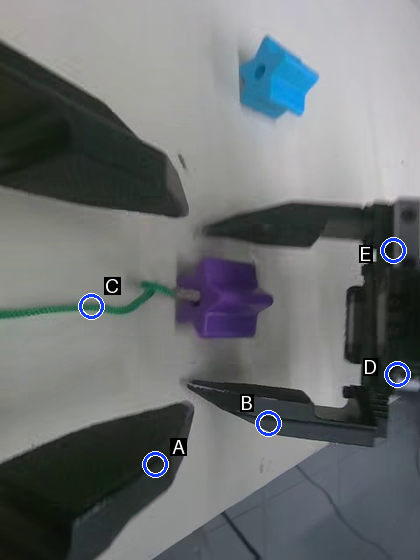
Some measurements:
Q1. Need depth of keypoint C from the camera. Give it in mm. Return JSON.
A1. {"value_mm": 122}

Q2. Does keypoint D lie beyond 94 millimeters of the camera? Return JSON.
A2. {"value": true}

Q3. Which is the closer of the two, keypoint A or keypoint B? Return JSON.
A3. {"value": "keypoint A"}

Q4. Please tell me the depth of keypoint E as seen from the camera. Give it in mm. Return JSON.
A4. {"value_mm": 136}

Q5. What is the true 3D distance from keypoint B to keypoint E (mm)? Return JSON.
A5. {"value_mm": 84}

